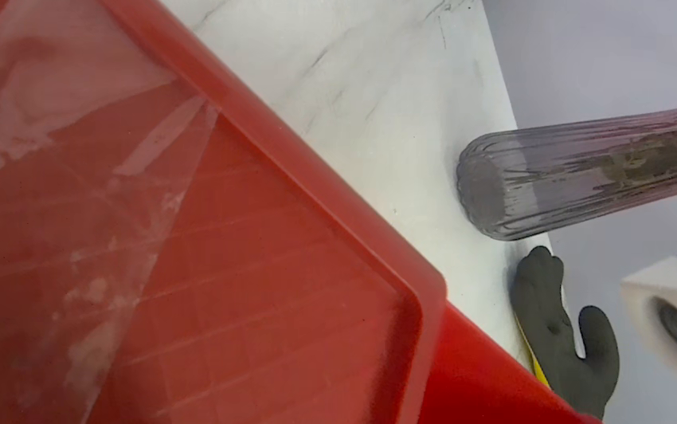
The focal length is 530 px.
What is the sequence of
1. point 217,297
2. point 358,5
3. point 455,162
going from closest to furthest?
point 217,297, point 358,5, point 455,162

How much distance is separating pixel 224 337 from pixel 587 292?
27.71 inches

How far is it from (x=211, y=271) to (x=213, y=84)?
0.119 ft

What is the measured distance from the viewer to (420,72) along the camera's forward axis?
1.918 ft

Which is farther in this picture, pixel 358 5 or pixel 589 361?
pixel 589 361

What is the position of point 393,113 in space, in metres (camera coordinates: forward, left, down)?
(0.540, -0.046, -0.088)

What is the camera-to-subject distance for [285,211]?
12.3 cm

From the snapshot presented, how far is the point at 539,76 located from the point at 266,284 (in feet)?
2.257

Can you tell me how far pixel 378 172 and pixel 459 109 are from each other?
6.30 inches

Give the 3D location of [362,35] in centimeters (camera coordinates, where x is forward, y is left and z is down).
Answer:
(52.8, -1.8, -15.7)

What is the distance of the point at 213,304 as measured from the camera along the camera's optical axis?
10.5 cm

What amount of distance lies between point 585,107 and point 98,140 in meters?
0.704

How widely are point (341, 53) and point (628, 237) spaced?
0.402m

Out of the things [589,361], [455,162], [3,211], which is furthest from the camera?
[589,361]

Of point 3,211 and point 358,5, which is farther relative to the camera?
point 358,5

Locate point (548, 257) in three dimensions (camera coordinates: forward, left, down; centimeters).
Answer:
(65.1, -20.6, 4.2)

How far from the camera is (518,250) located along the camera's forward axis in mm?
657

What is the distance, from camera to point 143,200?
0.096 metres

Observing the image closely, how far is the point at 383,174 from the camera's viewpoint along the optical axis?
51.5 cm

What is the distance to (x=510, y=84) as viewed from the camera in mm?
755

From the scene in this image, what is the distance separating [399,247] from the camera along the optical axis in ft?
0.479

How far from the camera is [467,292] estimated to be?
0.576 meters

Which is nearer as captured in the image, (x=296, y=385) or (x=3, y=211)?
(x=3, y=211)
